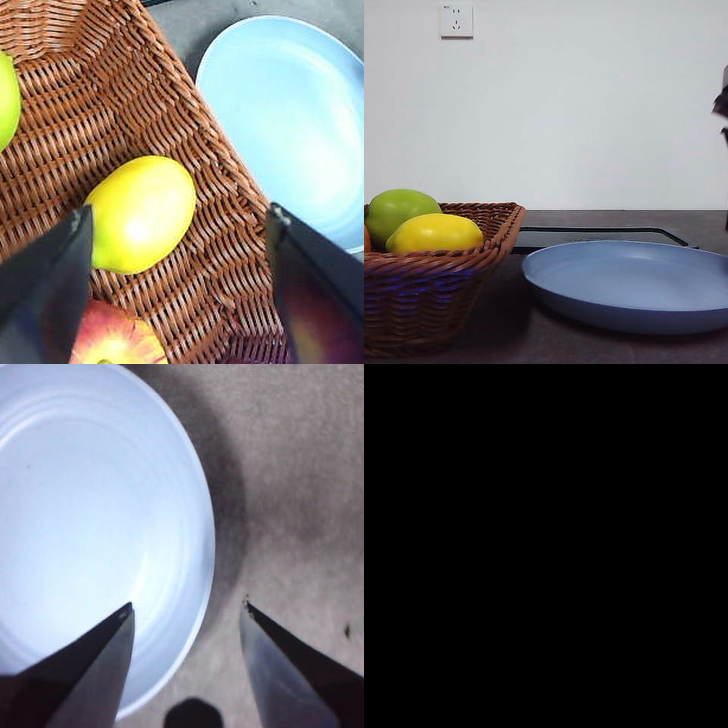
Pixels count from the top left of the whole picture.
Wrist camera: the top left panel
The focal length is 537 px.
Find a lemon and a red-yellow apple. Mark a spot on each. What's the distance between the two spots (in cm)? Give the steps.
Lemon: pixel (139, 213), depth: about 28.4 cm
Red-yellow apple: pixel (116, 361), depth: about 23.9 cm
Gap in the image plane: about 5.7 cm
Depth gap = 28.4 - 23.9 = 4.5 cm
Total distance = sqrt(gap in the image plane^2 + depth gap^2) = sqrt(5.7^2 + 4.5^2) = 7.3 cm
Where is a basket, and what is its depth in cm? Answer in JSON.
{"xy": [185, 114], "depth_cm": 33.9}
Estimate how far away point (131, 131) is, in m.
0.363
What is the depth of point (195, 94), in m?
0.339
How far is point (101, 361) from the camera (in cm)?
23.6
